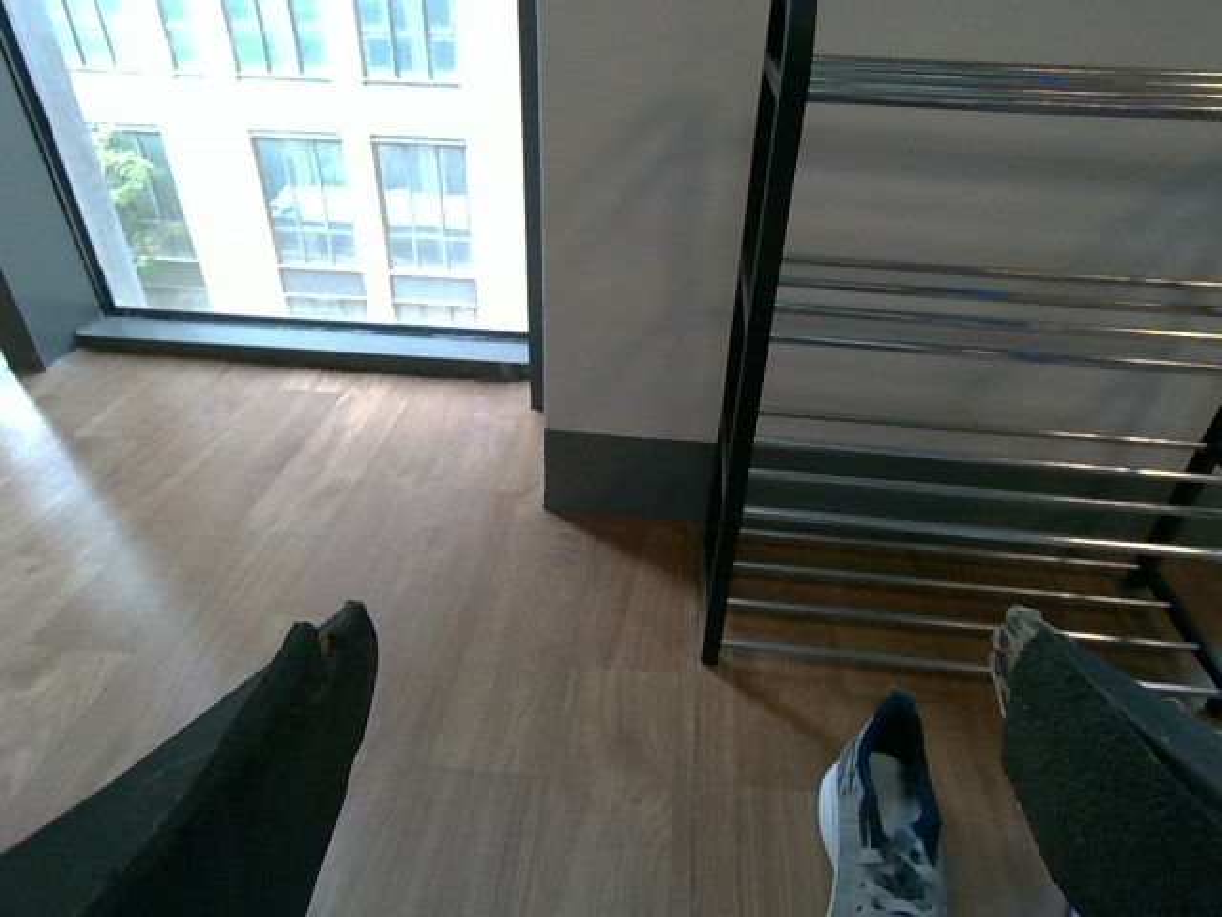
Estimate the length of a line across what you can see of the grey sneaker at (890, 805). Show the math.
Physical size ≈ 8.9 cm
Opposite edges: (819, 811), (935, 802)
Size in pixels = √((935 − 819)² + (811 − 802)²) = 116 px
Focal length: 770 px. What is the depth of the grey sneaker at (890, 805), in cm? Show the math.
Depth = focal length × physical size / size in pixels = 770 × 8.9 / 116 = 59.1 cm
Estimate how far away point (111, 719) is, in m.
0.692
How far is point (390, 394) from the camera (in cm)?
122.1
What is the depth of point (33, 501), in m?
0.969
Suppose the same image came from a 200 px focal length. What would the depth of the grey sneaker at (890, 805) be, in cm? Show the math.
Depth = focal length × physical size / size in pixels = 200 × 8.9 / 116 = 15.3 cm
